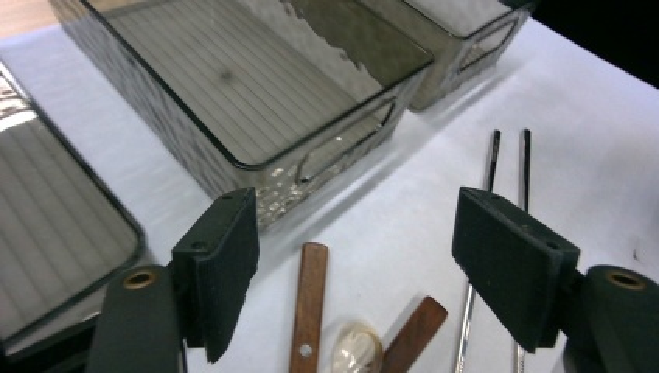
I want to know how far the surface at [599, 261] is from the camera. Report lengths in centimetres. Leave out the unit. 24.8
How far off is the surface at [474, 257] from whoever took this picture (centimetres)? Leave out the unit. 8.7
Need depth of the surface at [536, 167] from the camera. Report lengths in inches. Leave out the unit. 11.5
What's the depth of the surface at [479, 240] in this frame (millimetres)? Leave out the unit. 85
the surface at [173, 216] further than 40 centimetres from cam No
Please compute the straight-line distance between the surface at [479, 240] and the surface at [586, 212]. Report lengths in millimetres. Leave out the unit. 256
